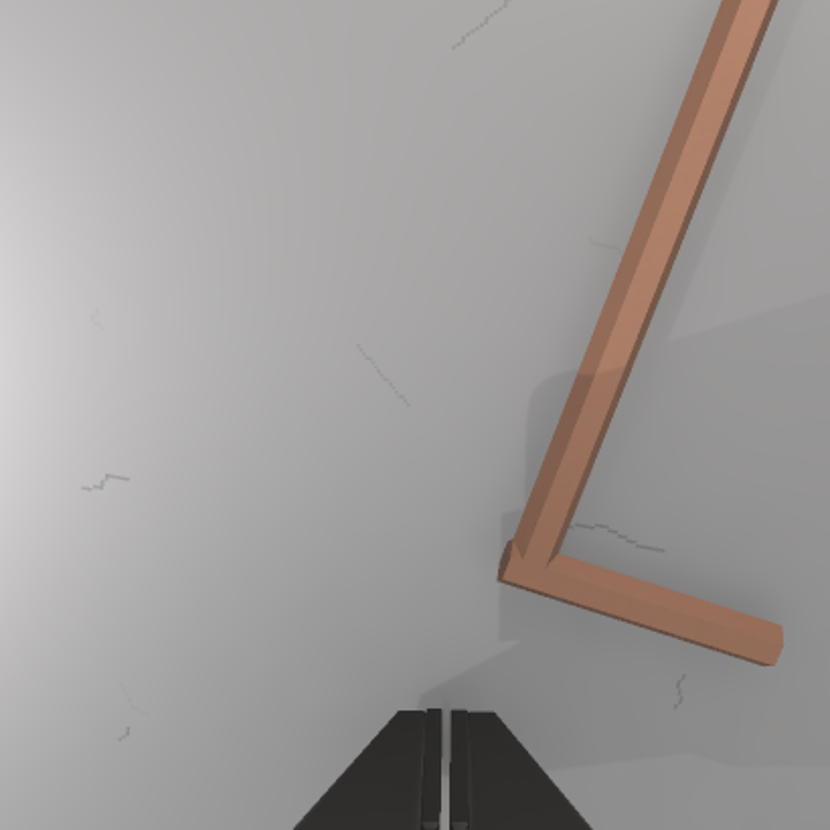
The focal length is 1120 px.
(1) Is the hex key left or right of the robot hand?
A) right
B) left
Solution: A
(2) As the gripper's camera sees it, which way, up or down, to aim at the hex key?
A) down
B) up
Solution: B
